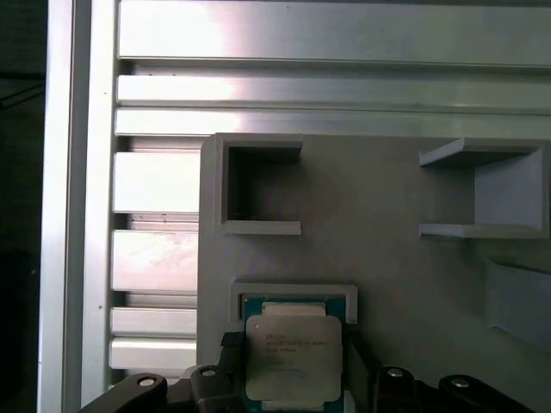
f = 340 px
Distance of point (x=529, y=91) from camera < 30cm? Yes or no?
yes
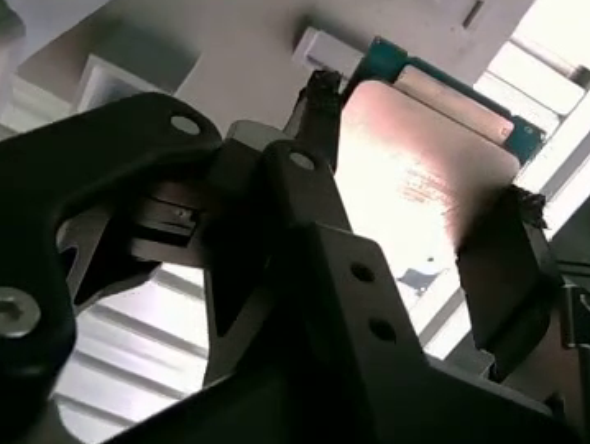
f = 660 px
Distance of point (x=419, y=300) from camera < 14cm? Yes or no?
no
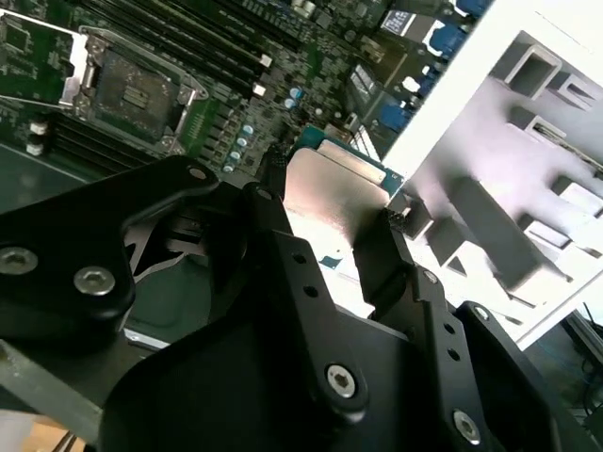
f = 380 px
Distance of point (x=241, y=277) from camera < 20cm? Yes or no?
yes
